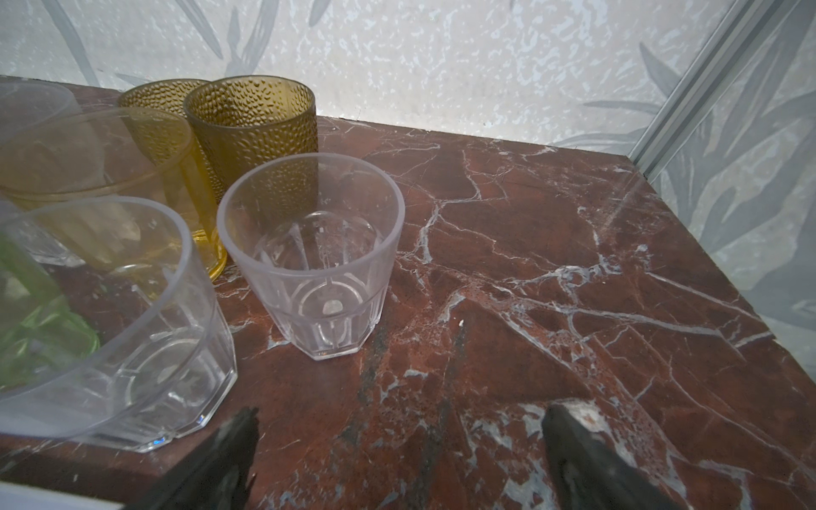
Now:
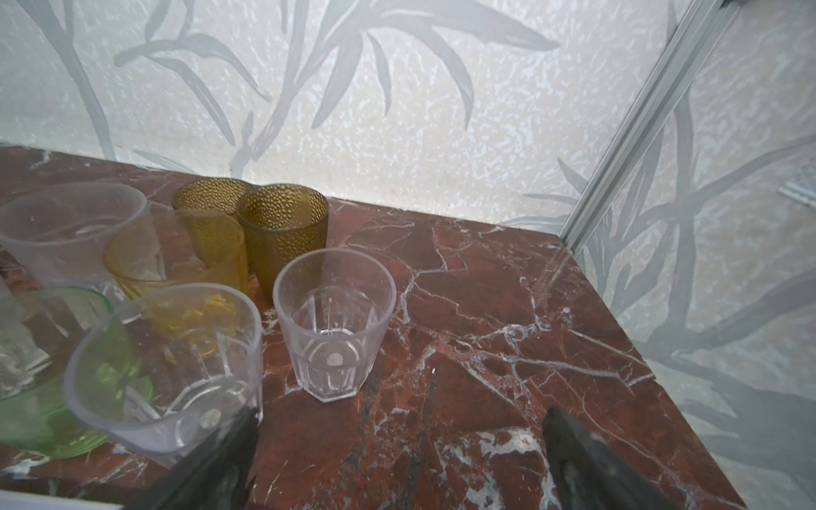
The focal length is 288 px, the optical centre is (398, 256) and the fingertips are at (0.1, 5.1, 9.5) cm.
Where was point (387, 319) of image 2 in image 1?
[395, 253]
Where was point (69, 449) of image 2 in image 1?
out of view
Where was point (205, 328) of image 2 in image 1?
[147, 264]
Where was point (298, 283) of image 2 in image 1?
[268, 203]
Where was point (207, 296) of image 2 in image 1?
[135, 217]
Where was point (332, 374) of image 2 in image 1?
[322, 325]
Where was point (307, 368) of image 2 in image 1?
[284, 317]
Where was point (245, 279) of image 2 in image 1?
[207, 201]
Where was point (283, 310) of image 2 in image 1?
[230, 236]
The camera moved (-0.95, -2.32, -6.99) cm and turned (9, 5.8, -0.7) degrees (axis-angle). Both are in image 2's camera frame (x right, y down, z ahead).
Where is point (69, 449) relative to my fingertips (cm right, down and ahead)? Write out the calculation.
Same point in image 1: out of view, so can't triangulate
Depth by eye ≈ 17.8 cm
Right of the camera ≈ -20.4 cm
Down from the camera ≈ 11.2 cm
From the fingertips = (right, down, depth) - fingertips = (-20.4, 11.2, 17.8) - (0.1, 5.1, 9.5) = (-20.5, 6.1, 8.3) cm
Would closing now pinch that exact spot? no
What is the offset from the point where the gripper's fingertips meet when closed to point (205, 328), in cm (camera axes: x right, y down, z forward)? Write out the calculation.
Same point in image 1: (147, 264)
Lens distortion: small
With the camera's turn undone = (147, 264) rotated by (-9, -5.8, 0.7) degrees = (85, 309)
Disparity in x = 85 - 205 = -120 px
Pixels from centre = 85 - 398 = -313 px
Depth = (focal length × move right - pixels from centre × move ahead) / disparity = (288 × (-0.95) - (-313) × (-6.99)) / (-120) = (-273.6 - 2187.87) / (-120) = -2461.47 / (-120) = 20.5 cm
Right of the camera ≈ -13.7 cm
Down from the camera ≈ 4.8 cm
From the fingertips = (right, down, depth) - fingertips = (-13.7, 4.8, 20.5) - (0.1, 5.1, 9.5) = (-13.8, -0.3, 11.0) cm
Would closing now pinch that exact spot? no
